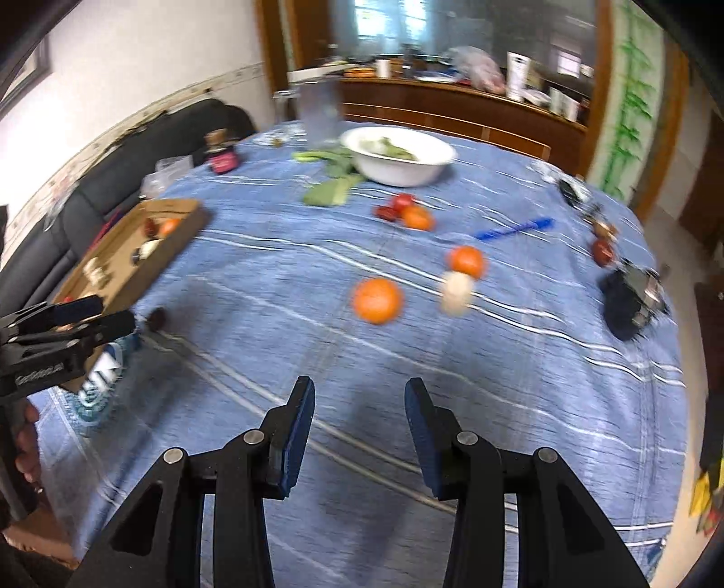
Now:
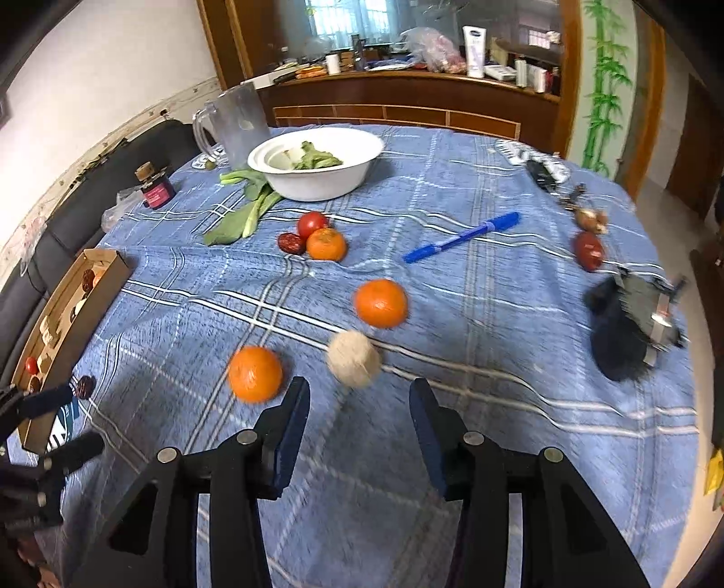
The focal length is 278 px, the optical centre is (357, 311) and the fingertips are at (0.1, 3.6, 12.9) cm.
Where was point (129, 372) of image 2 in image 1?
[221, 303]
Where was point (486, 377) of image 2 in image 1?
[538, 316]
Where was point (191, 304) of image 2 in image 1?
[298, 247]
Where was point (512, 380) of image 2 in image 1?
[555, 319]
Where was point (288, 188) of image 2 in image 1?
[376, 171]
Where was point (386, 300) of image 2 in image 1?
[473, 259]
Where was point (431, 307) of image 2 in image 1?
[498, 271]
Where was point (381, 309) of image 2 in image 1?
[469, 265]
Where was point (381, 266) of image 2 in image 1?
[462, 238]
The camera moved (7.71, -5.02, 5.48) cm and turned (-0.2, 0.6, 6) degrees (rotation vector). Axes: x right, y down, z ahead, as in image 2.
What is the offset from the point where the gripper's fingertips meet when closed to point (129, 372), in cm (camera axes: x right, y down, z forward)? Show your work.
In image 1: (221, 303)
Lens distortion: too large to triangulate
Depth by eye ~ 18.7 cm
Right of the camera ~ -21.0 cm
Down from the camera ~ 5.6 cm
Offset = (right, down, depth) - fingertips = (-21.0, 5.6, 18.7) - (0.1, 3.6, 12.9) = (-21.1, 2.0, 5.8) cm
Between the fingers? no
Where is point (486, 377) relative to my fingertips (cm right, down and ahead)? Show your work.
In image 1: (538, 316)
Lens distortion: too large to triangulate
Depth by eye ~ 14.8 cm
Right of the camera ~ 7.6 cm
Down from the camera ~ 3.9 cm
Offset = (right, down, depth) - fingertips = (7.6, 3.9, 14.8) - (0.1, 3.6, 12.9) = (7.5, 0.3, 1.9) cm
Between the fingers? no
